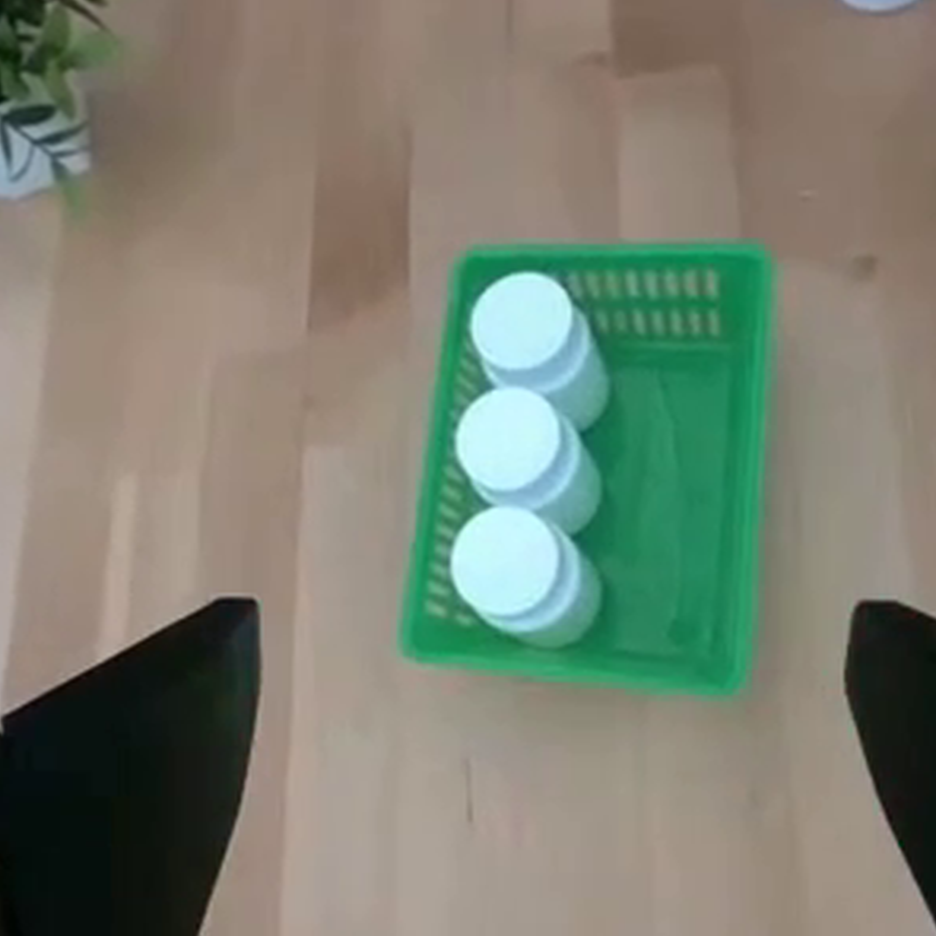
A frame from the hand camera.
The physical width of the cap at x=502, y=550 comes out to 0.035 metres.
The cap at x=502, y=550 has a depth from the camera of 0.330 metres.
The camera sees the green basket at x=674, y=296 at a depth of 0.374 metres.
